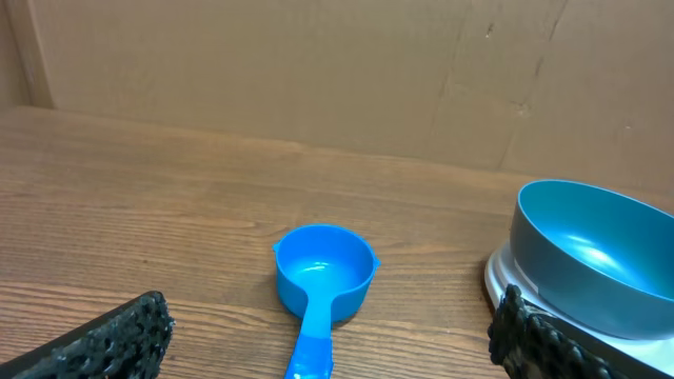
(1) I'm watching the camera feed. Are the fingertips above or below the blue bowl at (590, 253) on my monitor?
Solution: below
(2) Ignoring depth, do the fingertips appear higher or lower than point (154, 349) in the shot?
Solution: higher
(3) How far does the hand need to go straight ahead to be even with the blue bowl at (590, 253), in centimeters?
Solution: 22.6cm
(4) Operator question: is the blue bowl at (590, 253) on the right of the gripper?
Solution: yes
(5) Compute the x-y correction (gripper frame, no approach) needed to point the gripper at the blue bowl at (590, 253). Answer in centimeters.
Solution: right: 27.0cm, then down: 14.8cm
